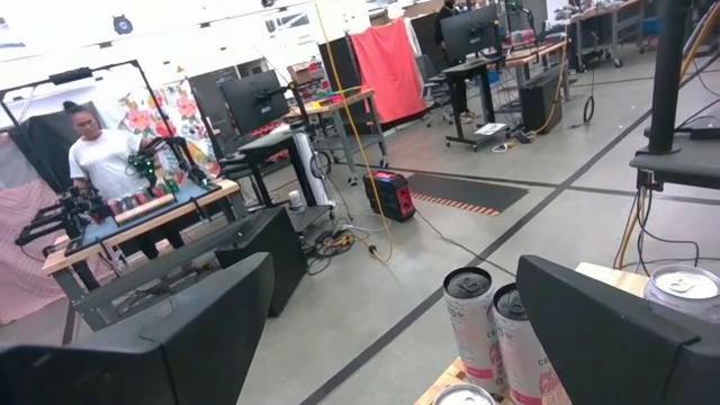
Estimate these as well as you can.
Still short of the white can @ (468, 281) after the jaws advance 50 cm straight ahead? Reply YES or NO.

NO

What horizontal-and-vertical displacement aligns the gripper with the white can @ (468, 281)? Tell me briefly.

About 10.7 cm to the right and 16.5 cm down.

